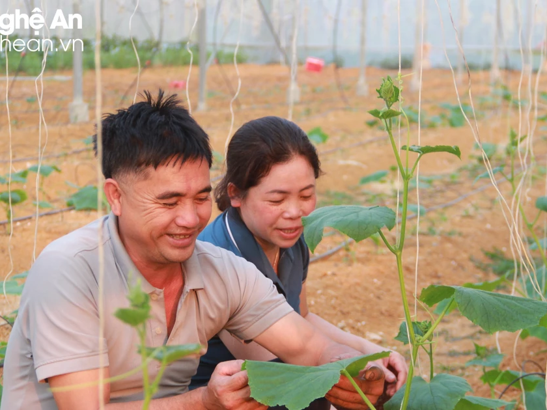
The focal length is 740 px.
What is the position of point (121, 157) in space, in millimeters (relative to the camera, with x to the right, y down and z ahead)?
(-353, -110, 1712)

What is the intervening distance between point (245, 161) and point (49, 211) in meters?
3.69

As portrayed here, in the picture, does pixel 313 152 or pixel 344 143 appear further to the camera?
pixel 344 143

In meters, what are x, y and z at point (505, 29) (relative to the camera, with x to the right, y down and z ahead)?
(6.37, -4.82, 20.25)

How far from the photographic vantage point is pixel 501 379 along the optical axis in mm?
2624

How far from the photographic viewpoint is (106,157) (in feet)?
5.83

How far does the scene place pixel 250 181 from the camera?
7.39 ft

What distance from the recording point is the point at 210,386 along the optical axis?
1572 millimetres

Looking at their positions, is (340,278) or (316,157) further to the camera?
(340,278)

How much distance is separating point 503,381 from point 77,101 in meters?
8.15

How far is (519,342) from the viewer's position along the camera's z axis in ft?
12.6

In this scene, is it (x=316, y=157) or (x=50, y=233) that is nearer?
(x=316, y=157)

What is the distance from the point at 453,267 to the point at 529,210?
6.41 feet

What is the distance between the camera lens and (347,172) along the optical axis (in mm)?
7540

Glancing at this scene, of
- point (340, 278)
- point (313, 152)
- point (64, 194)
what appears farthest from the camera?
point (64, 194)

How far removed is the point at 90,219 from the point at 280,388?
4341 millimetres

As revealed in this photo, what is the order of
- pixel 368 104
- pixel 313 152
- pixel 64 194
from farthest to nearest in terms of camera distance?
pixel 368 104, pixel 64 194, pixel 313 152

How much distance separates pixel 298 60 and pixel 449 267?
1484cm

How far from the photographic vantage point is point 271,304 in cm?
190

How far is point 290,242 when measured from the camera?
7.44 ft

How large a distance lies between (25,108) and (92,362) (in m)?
10.1

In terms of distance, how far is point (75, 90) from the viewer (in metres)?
9.64

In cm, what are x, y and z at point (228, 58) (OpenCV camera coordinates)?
(-115, -370, 1865)
